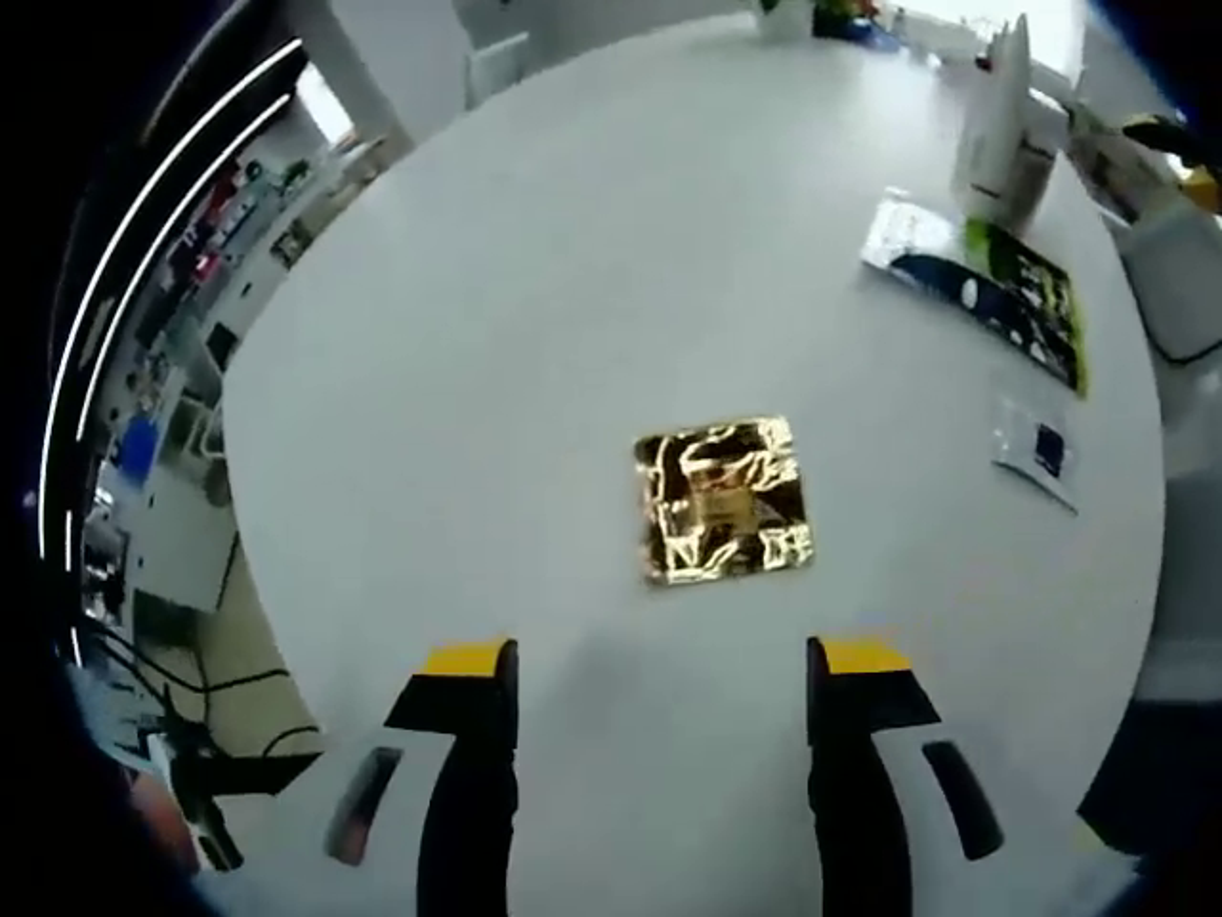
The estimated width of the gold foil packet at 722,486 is 2.4 inches.
